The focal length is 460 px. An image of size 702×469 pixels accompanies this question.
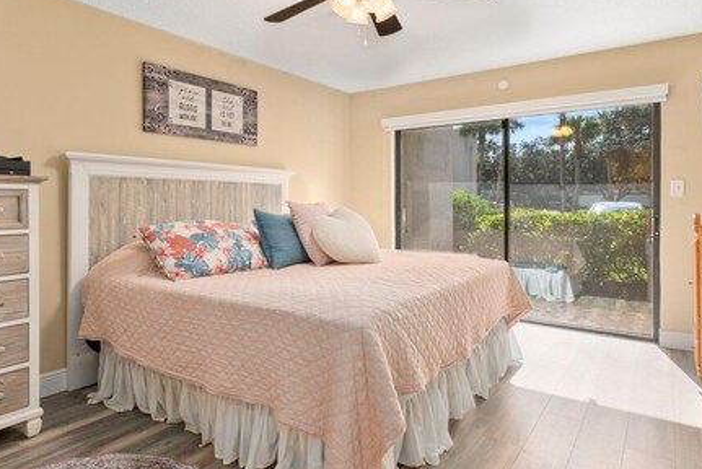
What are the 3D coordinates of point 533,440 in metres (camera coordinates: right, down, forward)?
(0.85, 0.96, 2.24)

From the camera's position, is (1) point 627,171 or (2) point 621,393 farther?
(1) point 627,171

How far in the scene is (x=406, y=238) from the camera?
16.4 ft

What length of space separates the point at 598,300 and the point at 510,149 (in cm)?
150

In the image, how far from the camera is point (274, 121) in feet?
13.4

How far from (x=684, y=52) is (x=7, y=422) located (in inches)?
188

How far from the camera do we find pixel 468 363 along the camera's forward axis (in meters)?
2.63

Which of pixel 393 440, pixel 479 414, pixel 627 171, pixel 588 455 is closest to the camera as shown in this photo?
pixel 393 440

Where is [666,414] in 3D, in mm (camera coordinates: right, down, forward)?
(1645, 926, 2491)

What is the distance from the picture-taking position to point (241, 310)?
1.95m

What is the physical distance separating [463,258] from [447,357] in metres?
1.18

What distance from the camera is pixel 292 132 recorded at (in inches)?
169

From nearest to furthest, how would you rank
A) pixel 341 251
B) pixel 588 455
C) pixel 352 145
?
1. pixel 588 455
2. pixel 341 251
3. pixel 352 145

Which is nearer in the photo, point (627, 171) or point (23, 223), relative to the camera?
point (23, 223)

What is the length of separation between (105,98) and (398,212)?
3.07 meters

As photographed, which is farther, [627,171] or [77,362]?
[627,171]

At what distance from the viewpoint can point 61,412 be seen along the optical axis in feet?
8.17

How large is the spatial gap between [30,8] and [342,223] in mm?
2231

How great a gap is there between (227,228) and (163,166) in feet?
2.14

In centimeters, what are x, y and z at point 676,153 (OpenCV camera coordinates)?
(245, -62, 343)

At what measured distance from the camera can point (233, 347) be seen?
1.96 m

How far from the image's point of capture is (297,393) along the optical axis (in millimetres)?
1756

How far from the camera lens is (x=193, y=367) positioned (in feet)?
6.90
